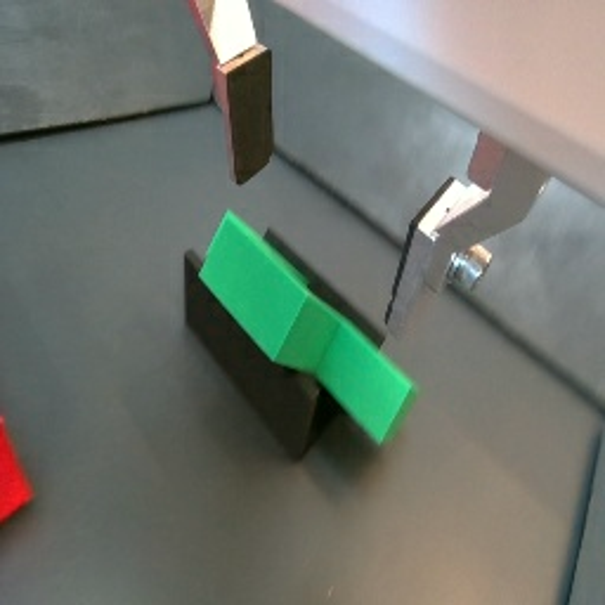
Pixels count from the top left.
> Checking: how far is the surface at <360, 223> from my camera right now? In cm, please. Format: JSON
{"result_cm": 42.6}
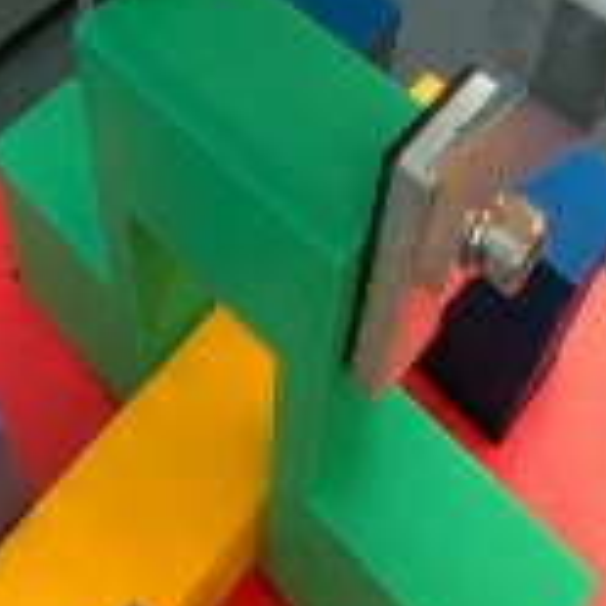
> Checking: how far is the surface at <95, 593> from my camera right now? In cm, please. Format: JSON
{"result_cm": 16.2}
